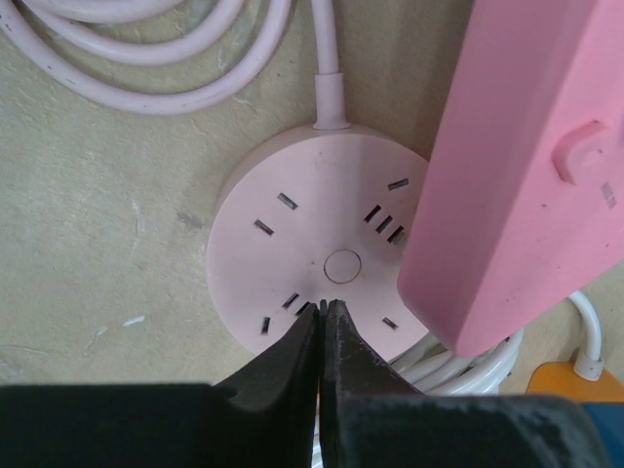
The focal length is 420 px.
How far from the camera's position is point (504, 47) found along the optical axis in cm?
7.6

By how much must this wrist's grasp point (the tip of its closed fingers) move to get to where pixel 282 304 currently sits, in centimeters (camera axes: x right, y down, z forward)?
(-1.6, 0.1, 1.0)

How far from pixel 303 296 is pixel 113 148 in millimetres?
89

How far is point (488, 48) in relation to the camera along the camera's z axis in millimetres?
79

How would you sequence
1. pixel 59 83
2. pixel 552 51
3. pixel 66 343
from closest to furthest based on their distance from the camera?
pixel 552 51
pixel 59 83
pixel 66 343

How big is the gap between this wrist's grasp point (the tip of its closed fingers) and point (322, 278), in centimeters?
1.2

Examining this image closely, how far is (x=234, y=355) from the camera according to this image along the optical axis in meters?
0.201

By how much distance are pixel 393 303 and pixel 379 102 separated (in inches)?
3.16

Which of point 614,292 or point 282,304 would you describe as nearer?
point 282,304

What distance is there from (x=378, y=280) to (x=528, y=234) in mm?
75

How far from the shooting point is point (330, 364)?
9.3cm

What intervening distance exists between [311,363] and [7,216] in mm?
137

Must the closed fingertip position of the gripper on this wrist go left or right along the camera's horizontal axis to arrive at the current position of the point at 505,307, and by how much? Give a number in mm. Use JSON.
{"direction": "right", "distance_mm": 44}

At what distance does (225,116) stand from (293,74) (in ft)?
0.099

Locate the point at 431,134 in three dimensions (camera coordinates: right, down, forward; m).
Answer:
(0.050, -0.042, 0.173)

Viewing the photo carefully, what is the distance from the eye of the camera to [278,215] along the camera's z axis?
0.482 feet

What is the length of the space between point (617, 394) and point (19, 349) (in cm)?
29.0

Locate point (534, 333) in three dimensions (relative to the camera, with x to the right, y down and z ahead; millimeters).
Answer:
(123, 55, 220)

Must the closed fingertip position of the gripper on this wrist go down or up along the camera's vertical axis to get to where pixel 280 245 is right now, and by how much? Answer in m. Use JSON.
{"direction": "up", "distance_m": 0.021}

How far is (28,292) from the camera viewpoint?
17.8cm

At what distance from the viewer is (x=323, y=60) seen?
0.151 m

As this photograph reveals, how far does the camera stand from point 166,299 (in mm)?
186

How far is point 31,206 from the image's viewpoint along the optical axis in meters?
0.166

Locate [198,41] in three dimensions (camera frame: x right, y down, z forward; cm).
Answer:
(-3.9, -6.6, 14.8)

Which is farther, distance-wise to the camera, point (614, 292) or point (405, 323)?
point (614, 292)

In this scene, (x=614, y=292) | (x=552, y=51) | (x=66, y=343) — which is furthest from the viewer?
(x=614, y=292)
